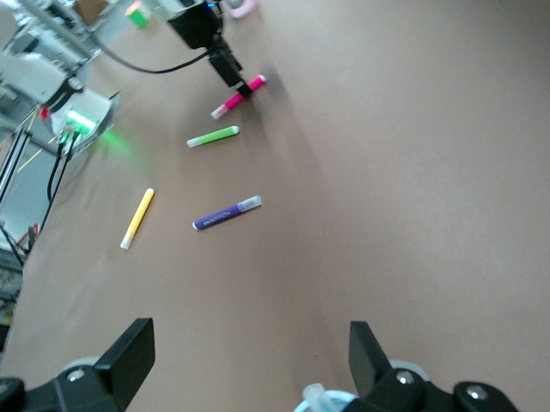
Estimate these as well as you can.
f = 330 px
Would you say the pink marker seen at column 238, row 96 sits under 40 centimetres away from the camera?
No.
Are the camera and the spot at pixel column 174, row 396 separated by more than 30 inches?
No.
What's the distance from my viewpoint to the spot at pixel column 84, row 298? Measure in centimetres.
It's about 65.7 centimetres away.
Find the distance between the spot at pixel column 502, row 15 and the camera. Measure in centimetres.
Roughly 42.3 centimetres from the viewpoint.
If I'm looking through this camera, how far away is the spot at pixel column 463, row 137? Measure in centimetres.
About 37.7 centimetres.
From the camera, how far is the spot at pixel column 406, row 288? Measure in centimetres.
33.7 centimetres or so.
